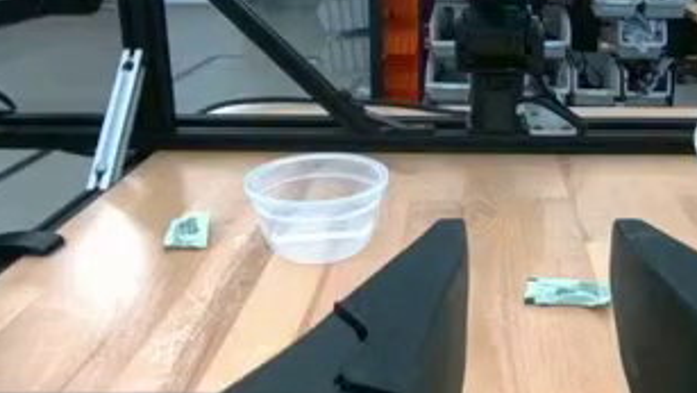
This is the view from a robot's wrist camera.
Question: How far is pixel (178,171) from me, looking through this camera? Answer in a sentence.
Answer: The camera is separated from pixel (178,171) by 73.6 cm.

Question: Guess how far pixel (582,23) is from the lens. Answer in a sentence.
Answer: Pixel (582,23) appears at a camera distance of 217.1 cm.

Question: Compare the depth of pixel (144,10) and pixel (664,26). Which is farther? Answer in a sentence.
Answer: Comparing pixel (144,10) with pixel (664,26), the object at greater depth is pixel (664,26).

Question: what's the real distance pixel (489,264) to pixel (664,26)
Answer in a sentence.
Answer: The distance from pixel (489,264) to pixel (664,26) is 179.1 cm.

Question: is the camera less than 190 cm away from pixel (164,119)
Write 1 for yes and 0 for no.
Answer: 1

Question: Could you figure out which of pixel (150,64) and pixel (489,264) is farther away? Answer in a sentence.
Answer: Depth comparison of pixel (150,64) and pixel (489,264): the farther is pixel (150,64).

